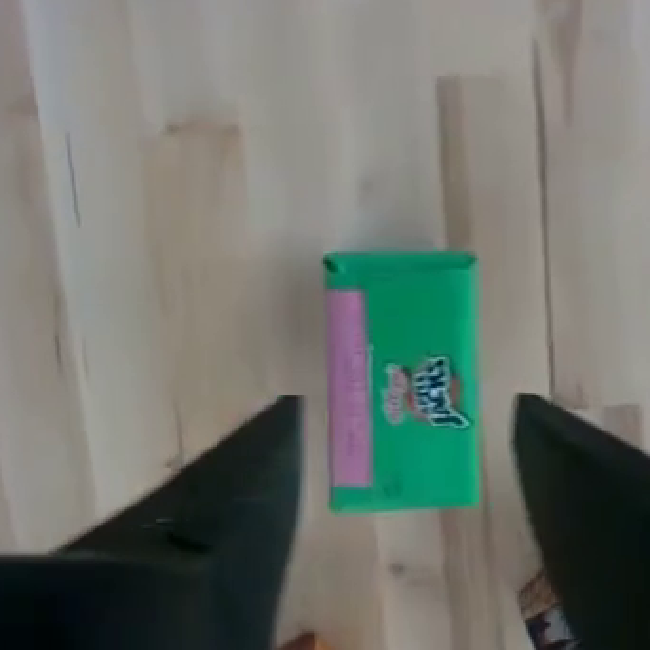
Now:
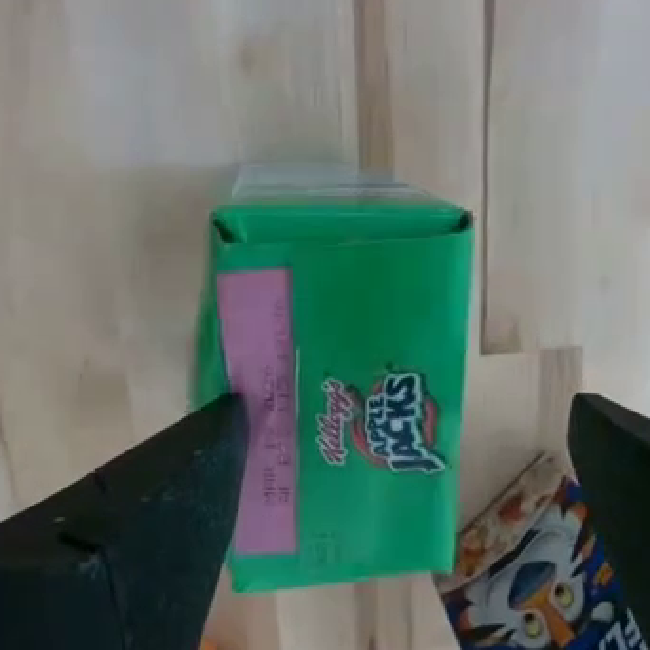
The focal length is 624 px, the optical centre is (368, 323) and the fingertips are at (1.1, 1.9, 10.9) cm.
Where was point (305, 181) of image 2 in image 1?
[393, 248]
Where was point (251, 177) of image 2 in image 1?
[358, 249]
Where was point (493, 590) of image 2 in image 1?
[559, 617]
